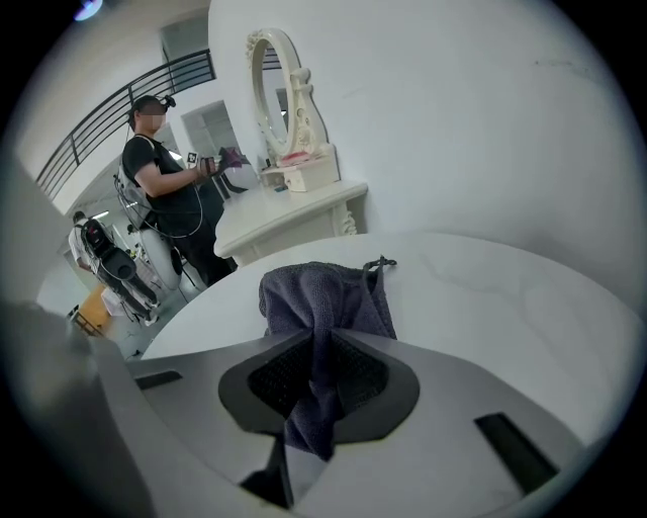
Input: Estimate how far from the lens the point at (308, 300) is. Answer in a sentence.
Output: The point at (308, 300) is at a depth of 110 mm.
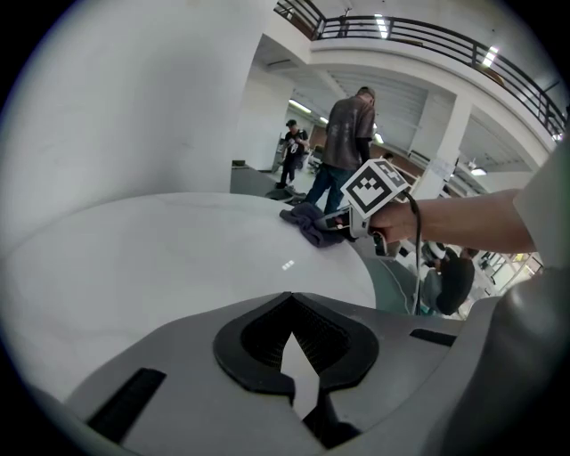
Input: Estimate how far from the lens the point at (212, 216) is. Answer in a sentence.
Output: The point at (212, 216) is at a depth of 261 mm.
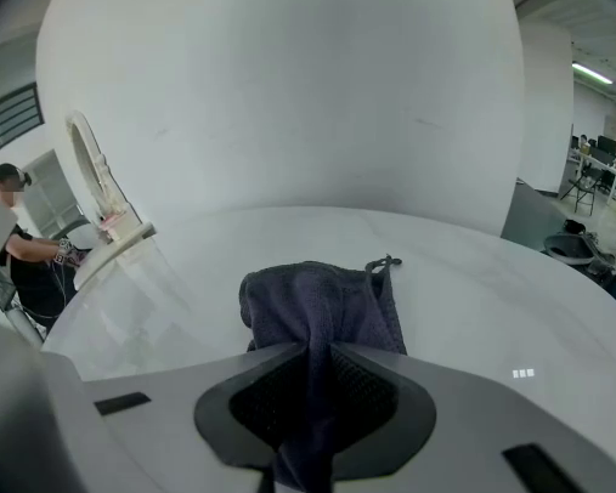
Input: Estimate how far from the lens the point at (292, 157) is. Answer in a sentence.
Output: The point at (292, 157) is at a depth of 326 mm.
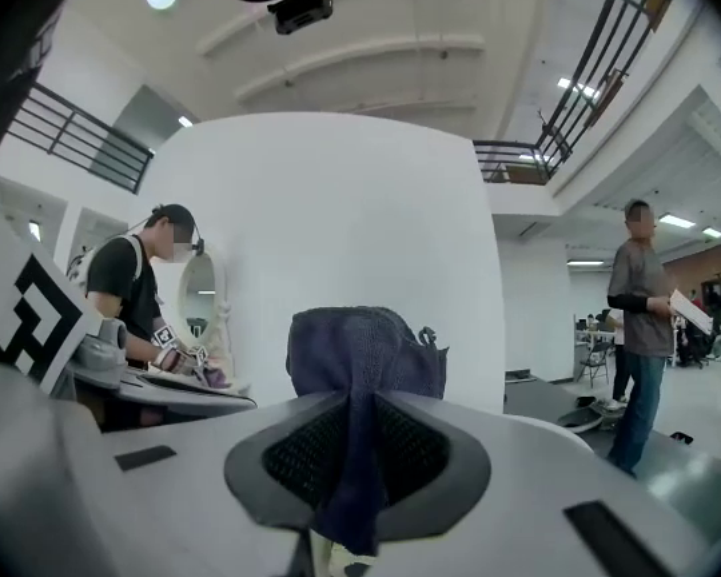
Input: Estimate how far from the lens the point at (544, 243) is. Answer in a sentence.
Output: The point at (544, 243) is at a depth of 3027 mm.
